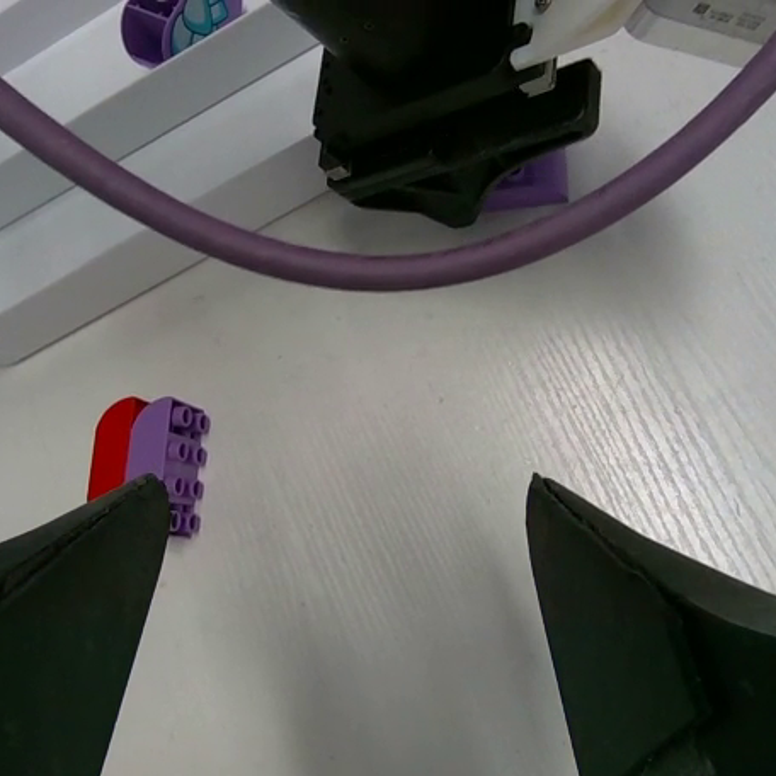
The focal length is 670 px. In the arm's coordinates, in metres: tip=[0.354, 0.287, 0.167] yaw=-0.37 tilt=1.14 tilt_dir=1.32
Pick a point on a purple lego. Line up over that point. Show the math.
Purple lego: pixel (172, 426)
Spot straight below the gripper: (441, 536)
Offset right in the image ≈ -0.121 m
Offset up in the image ≈ 0.049 m
Image right, in the arm's axes = (cos(yaw), sin(yaw)) = (cos(-0.37), sin(-0.37)) = (0.932, -0.362)
Image up, in the arm's axes = (-sin(yaw), cos(yaw)) = (0.362, 0.932)
Move = offset right * image right + offset up * image up = -0.121 * (0.932, -0.362) + 0.049 * (0.362, 0.932) = (-0.095, 0.089) m
Target = tip + move = (0.354, 0.287) + (-0.095, 0.089) = (0.259, 0.376) m
Distance to move = sqrt((-0.095)^2 + 0.089^2) = 0.130 m
Lined up already (within 0.02 m)? 0.130 >= 0.02, so no
